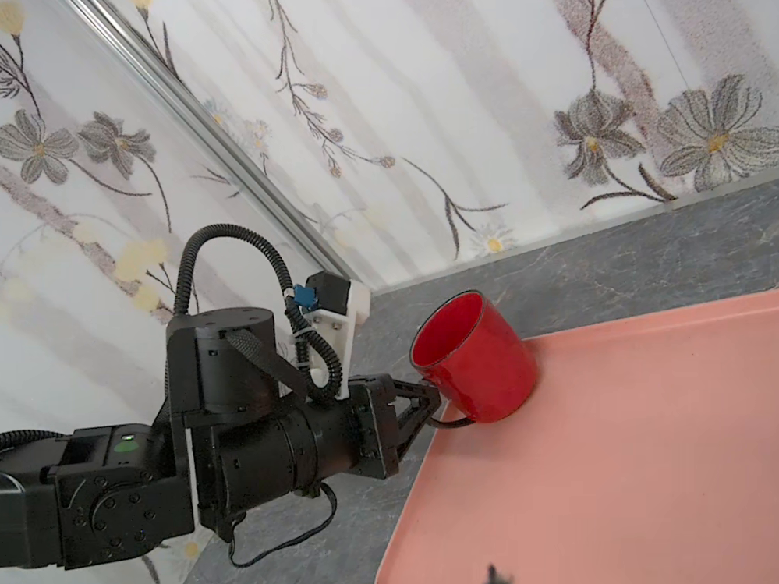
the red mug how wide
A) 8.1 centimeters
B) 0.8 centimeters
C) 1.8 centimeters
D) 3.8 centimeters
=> A) 8.1 centimeters
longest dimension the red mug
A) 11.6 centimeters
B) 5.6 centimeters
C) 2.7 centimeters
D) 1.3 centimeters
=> A) 11.6 centimeters
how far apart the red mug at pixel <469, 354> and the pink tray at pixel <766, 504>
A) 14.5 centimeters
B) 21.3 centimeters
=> B) 21.3 centimeters
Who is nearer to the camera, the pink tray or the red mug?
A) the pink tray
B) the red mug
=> A) the pink tray
